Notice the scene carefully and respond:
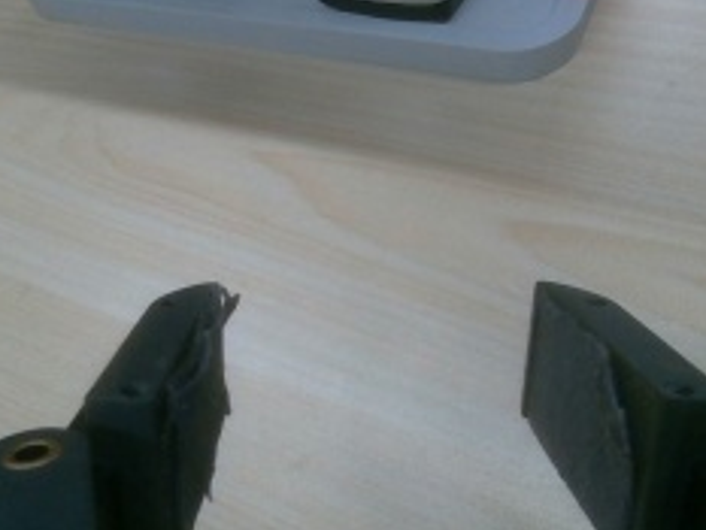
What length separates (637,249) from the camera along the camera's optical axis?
173 millimetres

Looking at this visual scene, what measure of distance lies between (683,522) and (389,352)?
0.099 m

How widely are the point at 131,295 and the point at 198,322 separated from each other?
0.381ft

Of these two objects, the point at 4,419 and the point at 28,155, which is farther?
the point at 28,155

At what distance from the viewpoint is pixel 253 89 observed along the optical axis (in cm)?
23.4

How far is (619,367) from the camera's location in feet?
0.259

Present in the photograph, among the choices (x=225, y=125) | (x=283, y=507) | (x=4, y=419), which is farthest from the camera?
(x=225, y=125)

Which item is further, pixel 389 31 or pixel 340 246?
pixel 389 31

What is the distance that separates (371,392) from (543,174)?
0.265ft

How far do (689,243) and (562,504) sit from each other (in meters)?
0.075

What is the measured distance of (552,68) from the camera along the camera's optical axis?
0.211 m

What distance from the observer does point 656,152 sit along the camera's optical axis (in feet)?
0.617

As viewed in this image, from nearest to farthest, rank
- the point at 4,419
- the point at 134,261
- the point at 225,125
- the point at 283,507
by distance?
1. the point at 283,507
2. the point at 4,419
3. the point at 134,261
4. the point at 225,125

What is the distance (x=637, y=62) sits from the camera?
0.683 ft

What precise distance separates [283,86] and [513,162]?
86 millimetres

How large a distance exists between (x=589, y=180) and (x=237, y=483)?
0.124 metres

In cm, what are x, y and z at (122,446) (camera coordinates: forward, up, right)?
(6.6, -1.9, -2.4)

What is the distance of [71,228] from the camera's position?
212 millimetres

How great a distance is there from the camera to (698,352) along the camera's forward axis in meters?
0.155

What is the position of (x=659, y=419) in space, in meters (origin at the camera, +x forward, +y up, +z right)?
(0.071, -0.016, 0.032)

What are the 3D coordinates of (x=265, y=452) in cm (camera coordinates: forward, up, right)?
(15.9, -4.6, -2.2)

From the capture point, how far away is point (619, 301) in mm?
165
